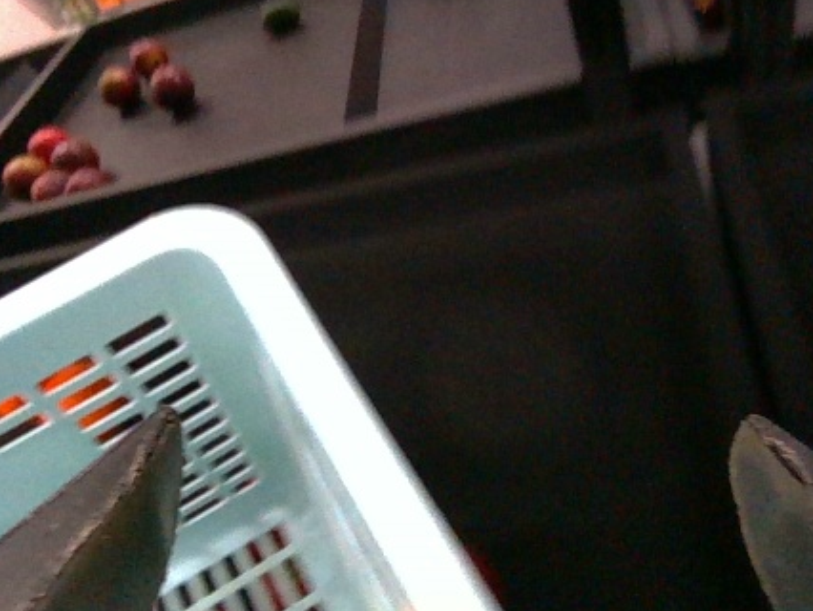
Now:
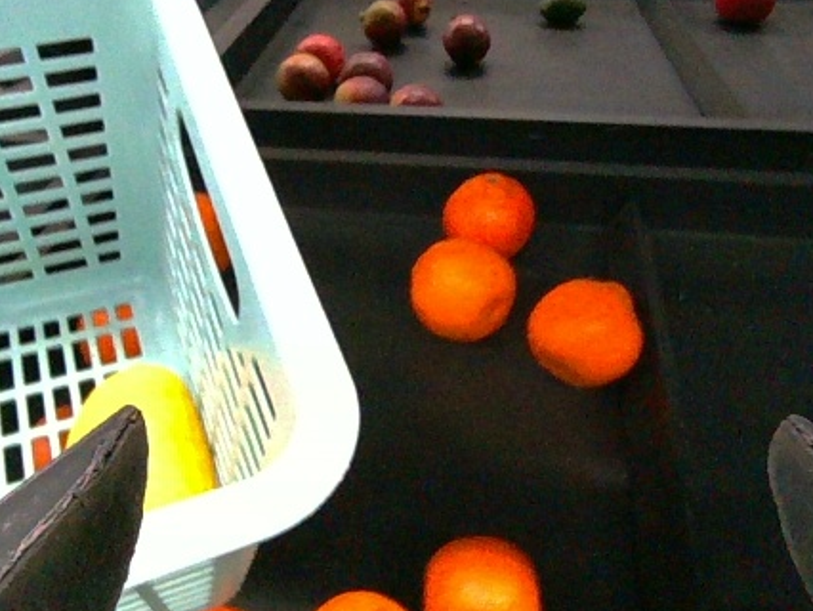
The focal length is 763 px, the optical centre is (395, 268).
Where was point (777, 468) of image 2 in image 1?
on the gripper
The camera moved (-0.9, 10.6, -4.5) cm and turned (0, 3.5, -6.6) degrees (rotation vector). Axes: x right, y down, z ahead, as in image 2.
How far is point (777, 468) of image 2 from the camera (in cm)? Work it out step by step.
Match in image 1: it moves with the camera, so can't triangulate
Depth ≈ 10.1 cm
